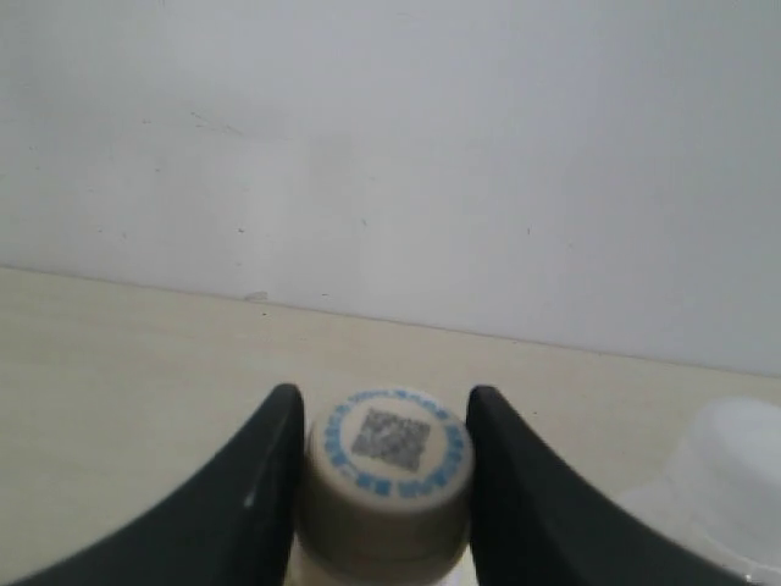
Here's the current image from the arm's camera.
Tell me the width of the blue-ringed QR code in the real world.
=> 1.1 cm
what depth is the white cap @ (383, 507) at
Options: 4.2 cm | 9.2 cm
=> 9.2 cm
